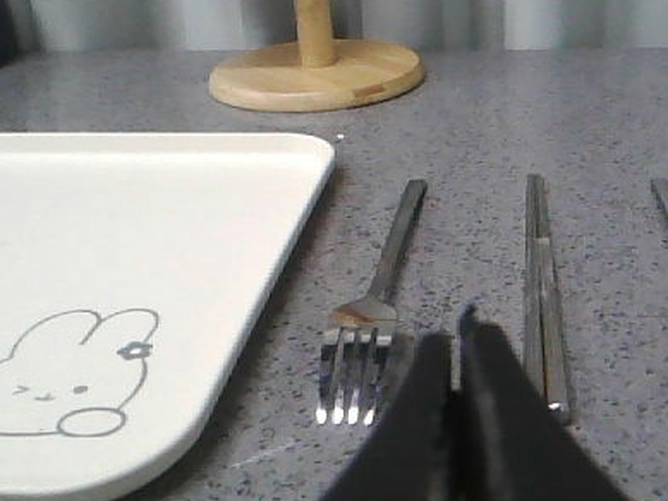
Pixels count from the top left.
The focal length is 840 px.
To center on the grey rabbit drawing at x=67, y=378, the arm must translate left.
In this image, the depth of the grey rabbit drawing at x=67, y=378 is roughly 28.4 cm.
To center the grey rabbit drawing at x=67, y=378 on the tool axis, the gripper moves 13.0 cm left and 9.7 cm down.
